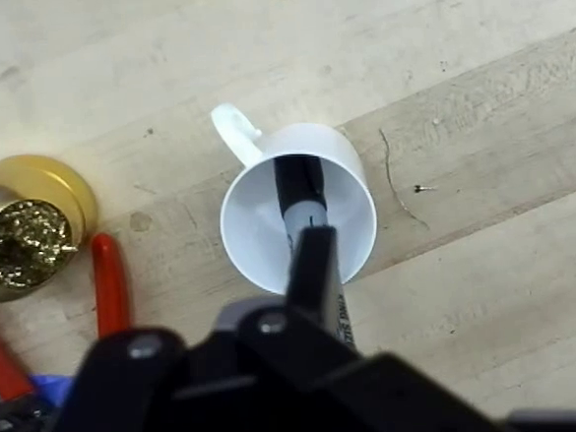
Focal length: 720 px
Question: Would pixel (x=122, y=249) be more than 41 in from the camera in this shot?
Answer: no

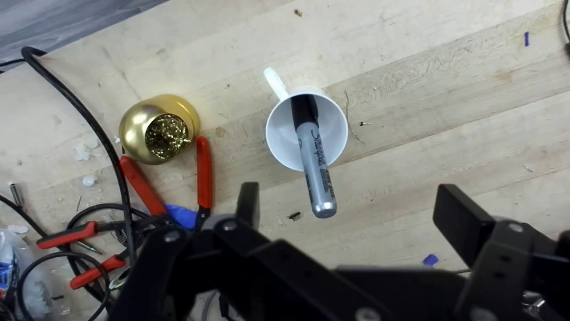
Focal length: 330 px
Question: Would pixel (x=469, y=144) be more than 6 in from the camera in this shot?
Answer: yes

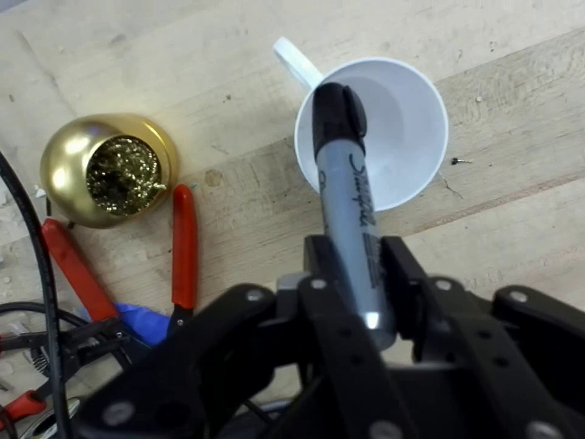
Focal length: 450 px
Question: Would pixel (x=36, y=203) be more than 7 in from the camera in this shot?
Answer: yes

